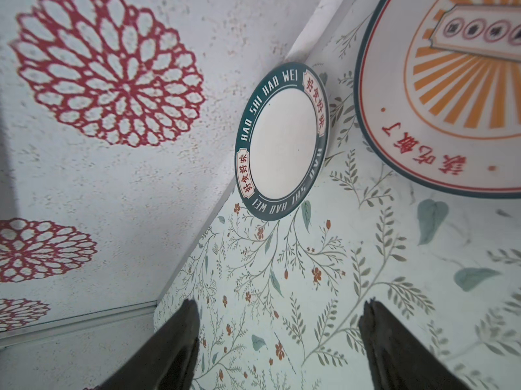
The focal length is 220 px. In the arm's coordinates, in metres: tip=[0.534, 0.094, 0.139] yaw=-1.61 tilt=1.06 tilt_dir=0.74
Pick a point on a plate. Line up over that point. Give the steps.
Plate: at (280, 147)
Where the gripper would land: (400, 280)
Offset right in the picture ≈ -0.132 m
Offset up in the picture ≈ 0.141 m
Picture right, in the arm's axes = (cos(yaw), sin(yaw)) = (cos(-1.61), sin(-1.61)) = (-0.039, -0.999)
Picture up, in the arm's axes = (-sin(yaw), cos(yaw)) = (0.999, -0.039)
Move = offset right × picture right + offset up × picture up = -0.132 × (-0.039, -0.999) + 0.141 × (0.999, -0.039) = (0.146, 0.126) m
Target = tip + move = (0.534, 0.094) + (0.146, 0.126) = (0.680, 0.220) m
Distance to move = √(0.146² + 0.126²) = 0.193 m
Lined up already (within 0.02 m)? 0.193 ≥ 0.02, so no
